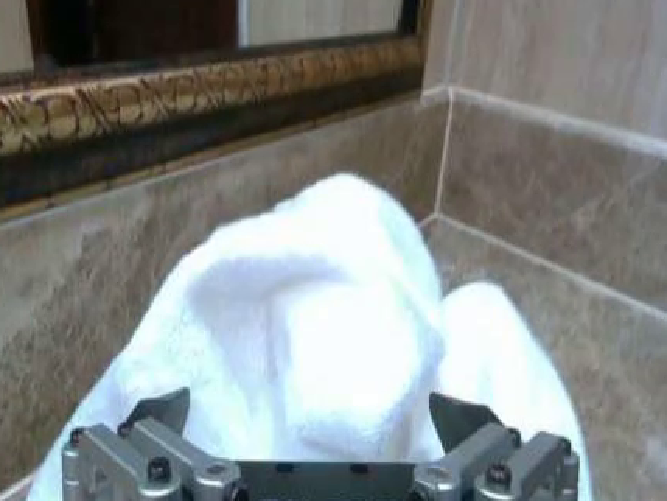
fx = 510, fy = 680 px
Query: Could you work out the distance between the point at column 656, row 224 and the point at column 647, row 210? Measure in m. Leave out the unit.
Result: 0.013
Query: How much farther from the camera is the point at column 484, row 196 than the point at column 647, row 210? Measure in m. Leave out the unit.
Result: 0.093
Query: How far is the point at column 153, row 195 away from the point at column 532, row 276? Measure in m. Leave out the unit.
Result: 0.402
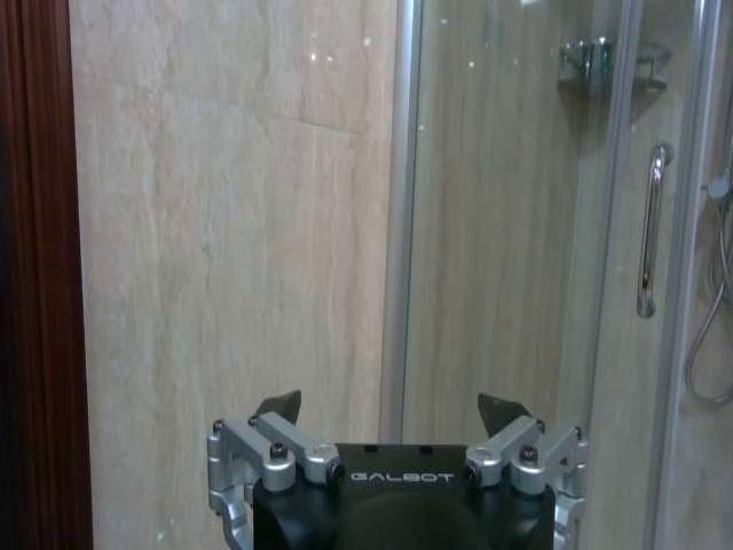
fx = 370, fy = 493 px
Query: Could you work out the distance between the point at column 664, row 162 and the point at column 336, row 419? Measure in m. Leave out the unit.
Result: 0.573
Query: How much farther from the camera is the point at column 306, row 249 than the point at column 567, row 442? Measure in m. Leave out the unit.
Result: 0.492
Query: How far is the point at column 601, row 270 away from the point at column 118, row 33? Measure in m. Leave out the unit.
Result: 0.629
